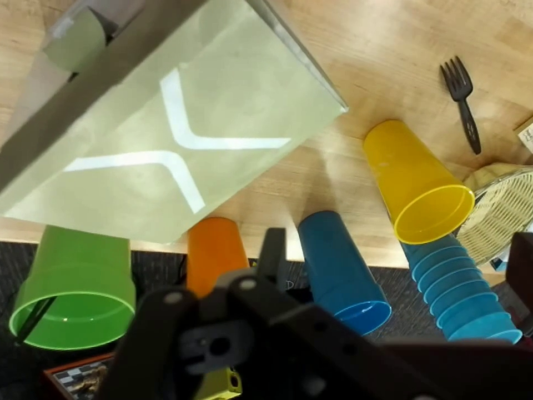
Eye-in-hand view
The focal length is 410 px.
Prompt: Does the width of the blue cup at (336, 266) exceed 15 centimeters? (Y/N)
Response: N.

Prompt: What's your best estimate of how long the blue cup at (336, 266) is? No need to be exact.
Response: Approximately 17 centimeters.

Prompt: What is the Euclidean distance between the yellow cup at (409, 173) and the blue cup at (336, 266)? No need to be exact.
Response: Approximately 15 centimeters.

